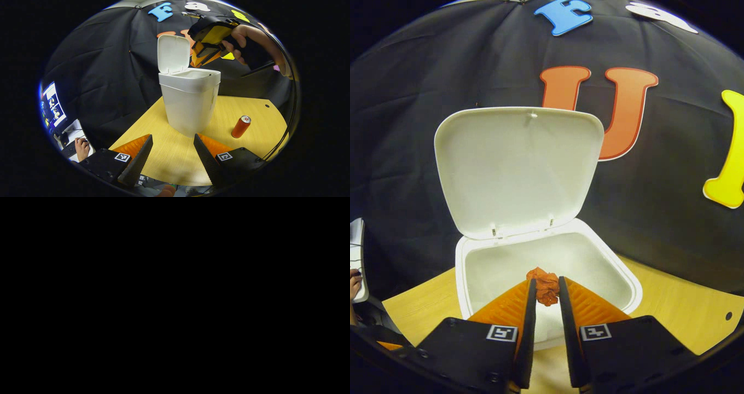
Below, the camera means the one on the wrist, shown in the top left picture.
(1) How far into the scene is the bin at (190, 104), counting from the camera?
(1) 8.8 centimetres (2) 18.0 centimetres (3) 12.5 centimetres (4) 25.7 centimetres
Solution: 4
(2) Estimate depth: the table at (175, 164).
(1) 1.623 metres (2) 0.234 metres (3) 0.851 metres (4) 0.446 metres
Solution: 2
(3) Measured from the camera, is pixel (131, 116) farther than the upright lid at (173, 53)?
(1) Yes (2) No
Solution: 1
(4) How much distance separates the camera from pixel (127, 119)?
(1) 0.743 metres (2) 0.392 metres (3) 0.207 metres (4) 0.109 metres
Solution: 1
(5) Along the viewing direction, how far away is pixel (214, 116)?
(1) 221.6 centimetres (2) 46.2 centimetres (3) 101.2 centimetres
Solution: 2
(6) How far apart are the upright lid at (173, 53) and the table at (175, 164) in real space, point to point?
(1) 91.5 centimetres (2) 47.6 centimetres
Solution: 2
